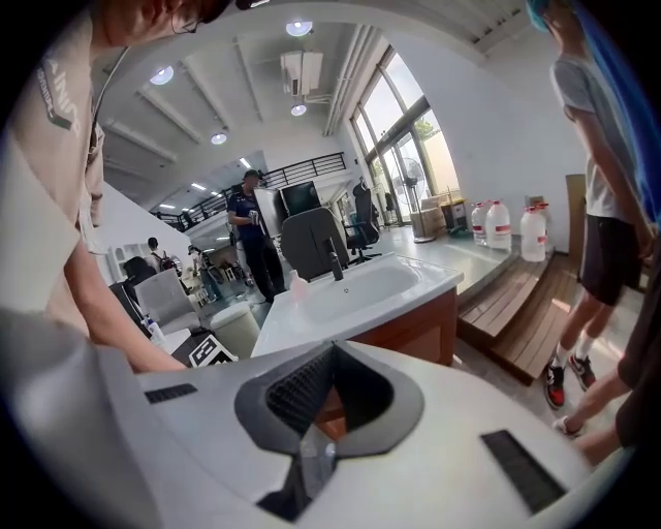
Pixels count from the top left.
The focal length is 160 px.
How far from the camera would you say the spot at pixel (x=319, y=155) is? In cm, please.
Close to 581.1cm.
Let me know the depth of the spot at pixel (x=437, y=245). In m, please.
The depth is 2.071m.
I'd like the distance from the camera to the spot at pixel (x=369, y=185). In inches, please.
Depth: 208.4in.
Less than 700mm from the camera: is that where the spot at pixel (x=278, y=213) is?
No.
